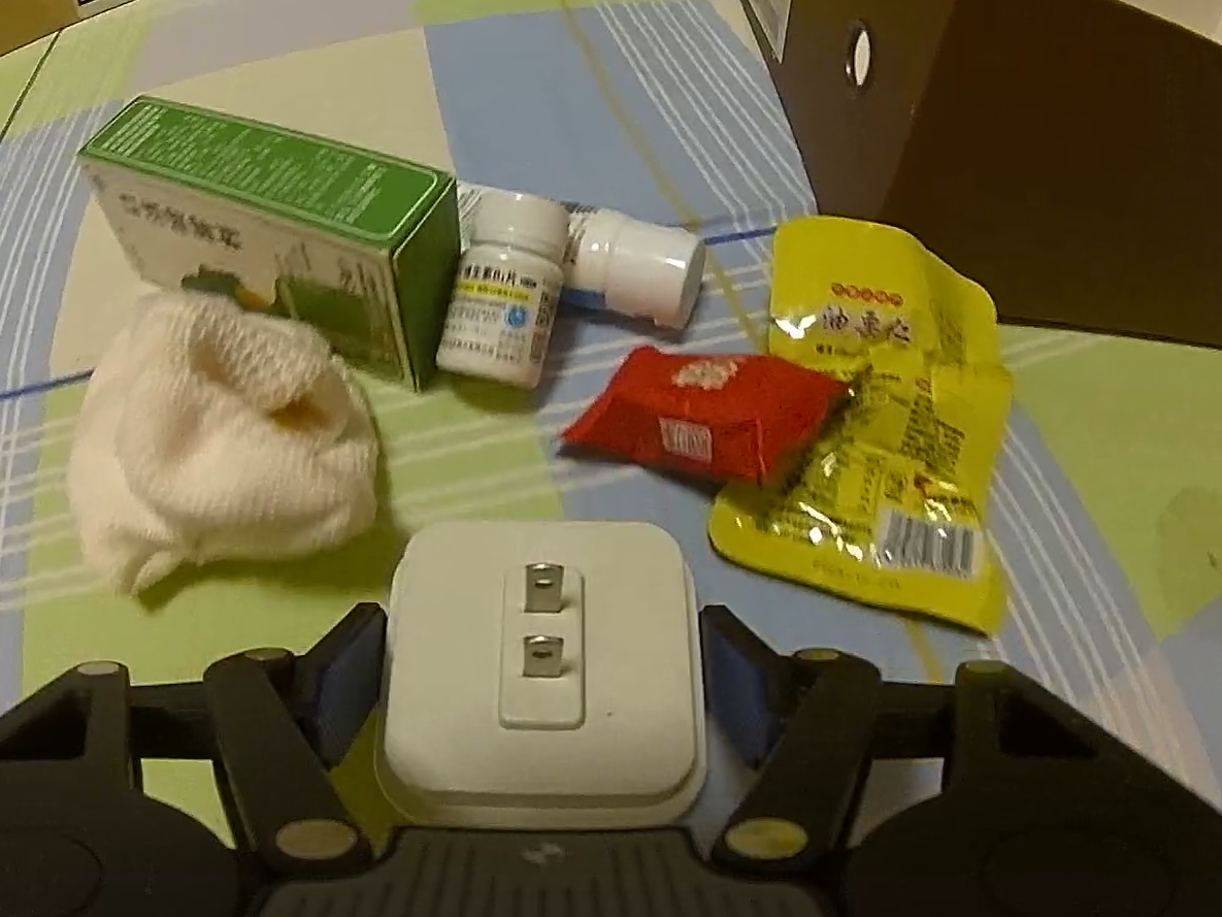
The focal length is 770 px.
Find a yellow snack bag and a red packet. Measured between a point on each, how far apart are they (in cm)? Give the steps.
Yellow snack bag: at (873, 417), depth: about 18.1 cm
Red packet: at (708, 417), depth: about 16.9 cm
Difference in the image plane: about 4.6 cm
Depth difference = 18.1 - 16.9 = 1.2 cm
Total distance = sqrt(difference in the image plane^2 + depth difference^2) = sqrt(4.6^2 + 1.2^2) = 4.8 cm
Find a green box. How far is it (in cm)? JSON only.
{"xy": [276, 230], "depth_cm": 17.3}
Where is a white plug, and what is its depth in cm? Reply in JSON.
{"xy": [545, 662], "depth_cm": 12.8}
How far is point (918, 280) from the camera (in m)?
0.190
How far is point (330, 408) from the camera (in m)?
0.172
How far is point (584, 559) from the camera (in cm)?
14.3
